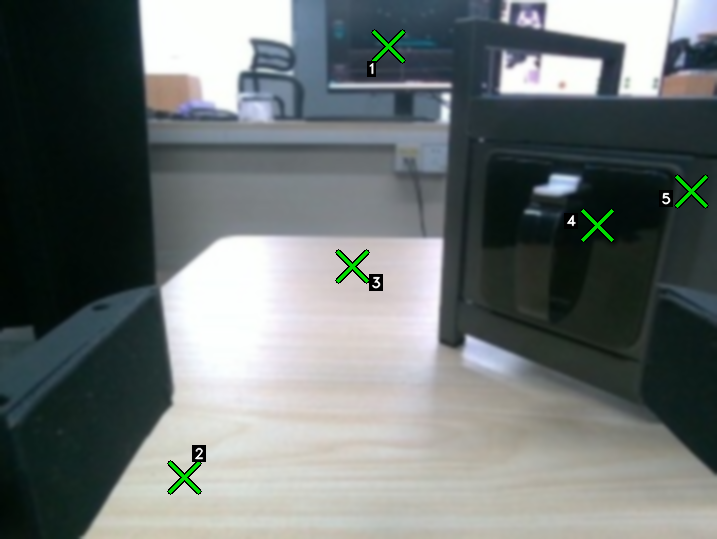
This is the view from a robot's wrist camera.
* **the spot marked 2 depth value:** 148 mm
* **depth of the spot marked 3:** 375 mm
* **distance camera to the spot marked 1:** 1839 mm
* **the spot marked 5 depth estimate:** 146 mm
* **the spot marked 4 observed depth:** 167 mm
